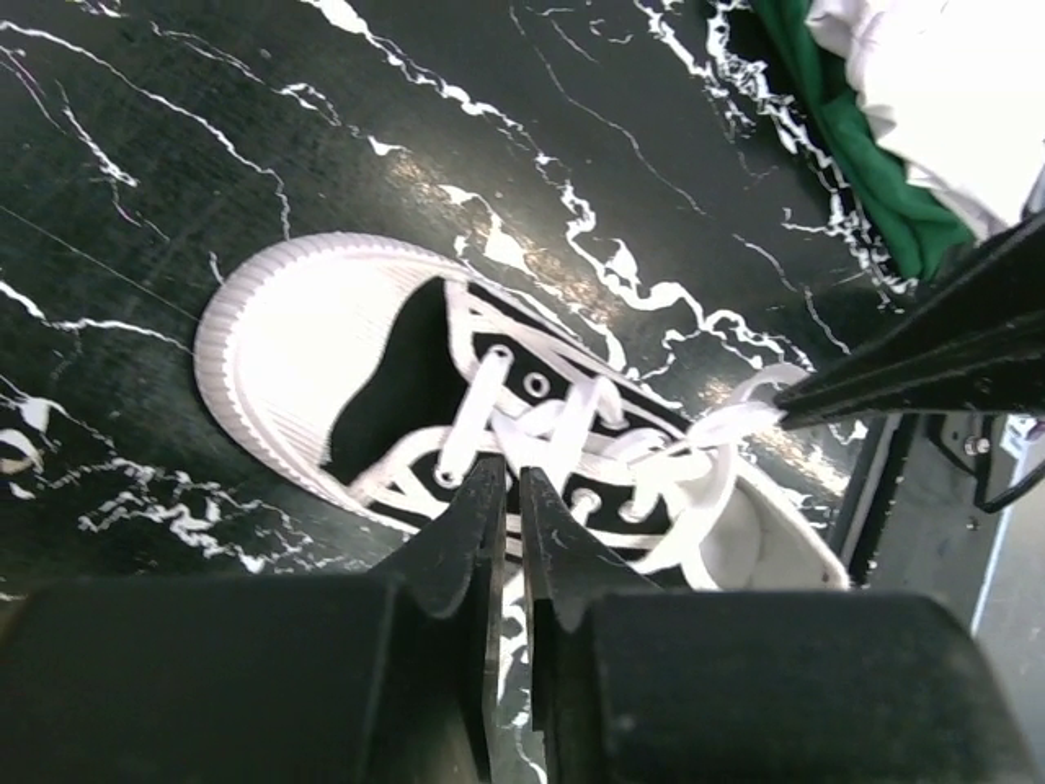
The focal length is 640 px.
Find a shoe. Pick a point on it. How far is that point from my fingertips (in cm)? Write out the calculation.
Where the fingertips would meet: pixel (516, 480), depth ~ 14.9 cm
Shoe: pixel (361, 363), depth ~ 20.2 cm
Forward = object depth - fingertip depth = 20.2 - 14.9 = 5.3 cm
Right of the fingertips ~ -5.0 cm
Down from the fingertips ~ -3.0 cm
Total distance = sqrt(forward**2 + right**2 + down**2) = sqrt(5.3**2 + (-5.0)**2 + (-3.0)**2) = 7.9 cm
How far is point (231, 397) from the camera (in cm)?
18.6
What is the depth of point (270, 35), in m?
0.224
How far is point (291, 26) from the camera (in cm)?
22.7
